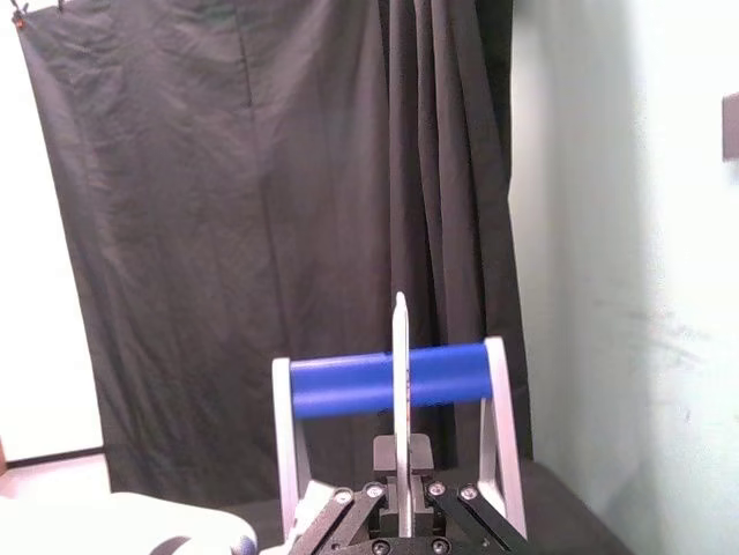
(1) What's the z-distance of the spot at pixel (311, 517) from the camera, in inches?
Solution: 12.3 in
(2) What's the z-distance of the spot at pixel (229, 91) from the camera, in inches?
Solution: 49.9 in
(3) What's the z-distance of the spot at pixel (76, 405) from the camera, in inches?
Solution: 59.2 in
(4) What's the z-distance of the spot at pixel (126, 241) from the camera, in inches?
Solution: 55.4 in
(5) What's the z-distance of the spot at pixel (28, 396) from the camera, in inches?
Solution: 60.9 in
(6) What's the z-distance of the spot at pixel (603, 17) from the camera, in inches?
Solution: 35.2 in
